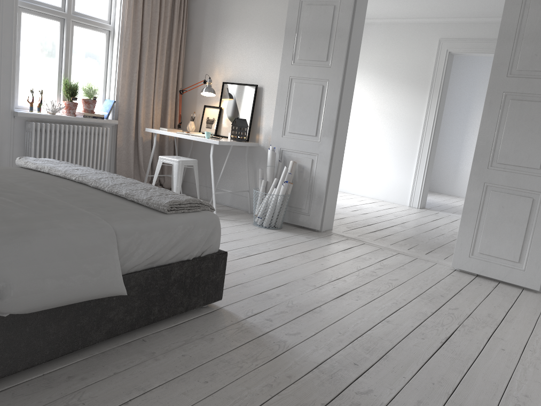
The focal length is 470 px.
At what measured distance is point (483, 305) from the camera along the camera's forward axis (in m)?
3.21

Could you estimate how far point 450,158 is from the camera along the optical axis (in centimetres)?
961

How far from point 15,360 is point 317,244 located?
291 centimetres

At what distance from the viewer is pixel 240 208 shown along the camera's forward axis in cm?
539

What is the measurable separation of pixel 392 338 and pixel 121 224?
4.93ft

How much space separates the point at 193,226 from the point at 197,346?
22.4 inches

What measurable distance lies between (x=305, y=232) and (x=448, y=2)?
146 inches

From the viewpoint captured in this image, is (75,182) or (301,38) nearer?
(75,182)

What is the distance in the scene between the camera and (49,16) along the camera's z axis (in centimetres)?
451

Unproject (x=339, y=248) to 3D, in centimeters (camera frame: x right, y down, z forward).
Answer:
(61, 41, 422)

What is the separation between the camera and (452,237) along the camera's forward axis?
17.7 feet

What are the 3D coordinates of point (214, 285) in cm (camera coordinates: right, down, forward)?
(-30, 44, 255)

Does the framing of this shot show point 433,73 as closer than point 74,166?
No

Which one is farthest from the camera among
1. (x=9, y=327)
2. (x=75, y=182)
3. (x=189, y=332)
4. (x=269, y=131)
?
(x=269, y=131)

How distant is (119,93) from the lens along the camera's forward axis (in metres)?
5.17

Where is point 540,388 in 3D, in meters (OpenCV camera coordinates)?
(1.24, 0.85, 2.18)

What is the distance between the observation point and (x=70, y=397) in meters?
1.67

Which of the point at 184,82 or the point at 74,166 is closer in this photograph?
the point at 74,166

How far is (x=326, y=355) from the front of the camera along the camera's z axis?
2.23 metres

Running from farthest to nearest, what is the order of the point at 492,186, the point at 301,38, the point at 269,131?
the point at 269,131 > the point at 301,38 > the point at 492,186

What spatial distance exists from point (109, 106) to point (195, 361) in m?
3.77

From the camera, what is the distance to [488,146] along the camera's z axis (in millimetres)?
3775

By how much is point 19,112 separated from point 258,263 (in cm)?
265
